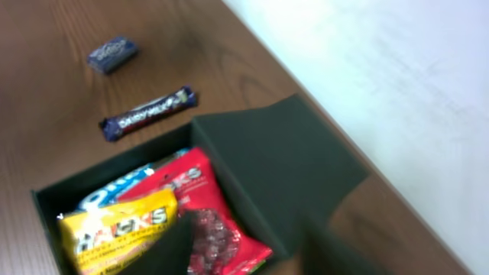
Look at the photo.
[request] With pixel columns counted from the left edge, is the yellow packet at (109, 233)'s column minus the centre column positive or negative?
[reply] Negative
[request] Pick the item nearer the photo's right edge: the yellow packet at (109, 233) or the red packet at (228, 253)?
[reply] The red packet
